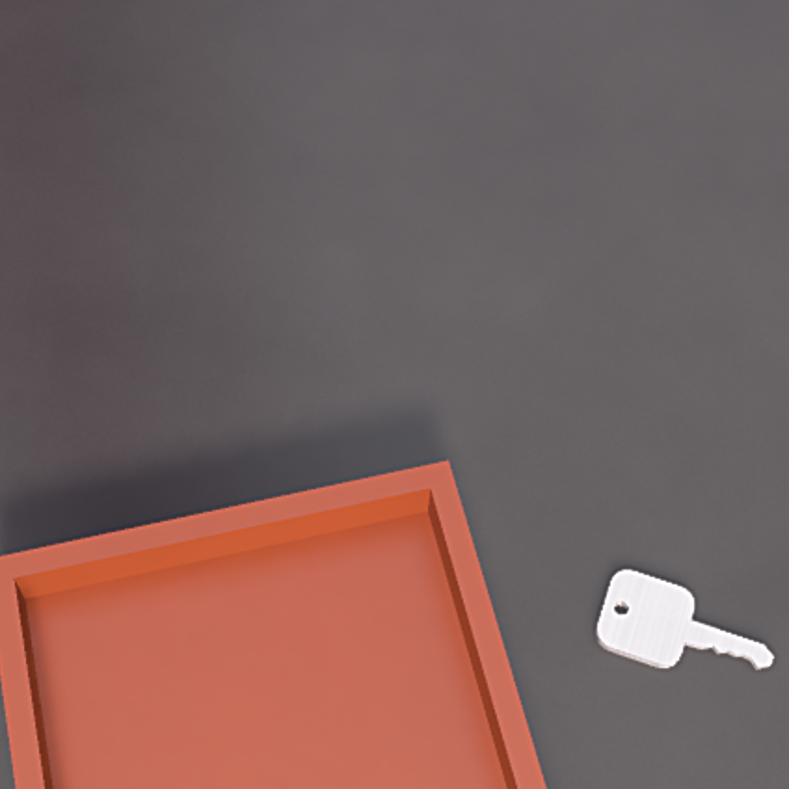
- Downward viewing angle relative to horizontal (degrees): 61
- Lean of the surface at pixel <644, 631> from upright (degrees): 90
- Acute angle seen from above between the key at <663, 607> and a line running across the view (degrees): 19
